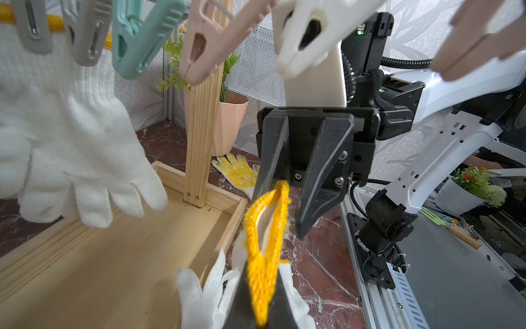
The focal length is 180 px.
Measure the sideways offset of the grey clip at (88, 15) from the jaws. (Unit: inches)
left: 3.9
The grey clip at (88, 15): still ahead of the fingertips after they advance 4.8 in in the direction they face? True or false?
false
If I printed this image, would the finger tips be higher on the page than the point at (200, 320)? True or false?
true
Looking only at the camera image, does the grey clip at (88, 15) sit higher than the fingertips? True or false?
true
